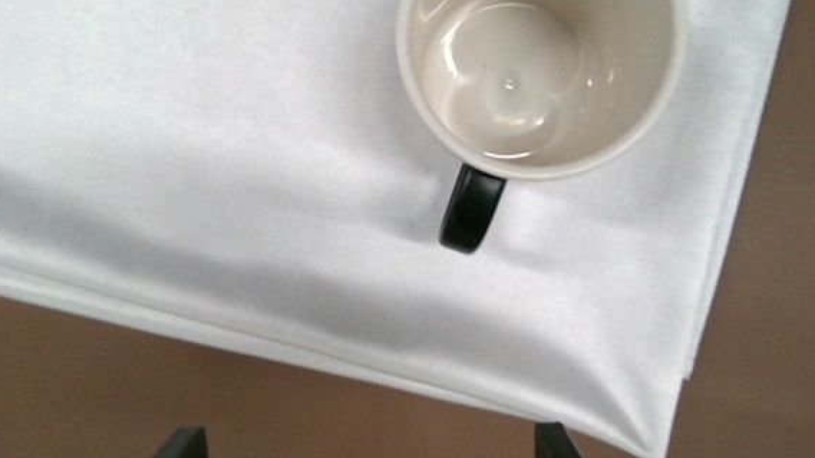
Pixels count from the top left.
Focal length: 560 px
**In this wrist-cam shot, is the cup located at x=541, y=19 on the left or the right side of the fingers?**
Right, I think.

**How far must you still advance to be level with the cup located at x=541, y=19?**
Something like 0.112 m.

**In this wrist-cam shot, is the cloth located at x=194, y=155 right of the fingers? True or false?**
False.

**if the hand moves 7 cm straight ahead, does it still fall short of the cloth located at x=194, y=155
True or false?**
True.

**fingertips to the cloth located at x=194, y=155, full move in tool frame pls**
It's 0.093 m to the left, 0.083 m up and 0.117 m forward.

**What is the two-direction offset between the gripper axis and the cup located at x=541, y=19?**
The alignment correction needed for the cup located at x=541, y=19 in the gripper's frame is 0.074 m to the right and 0.146 m up.

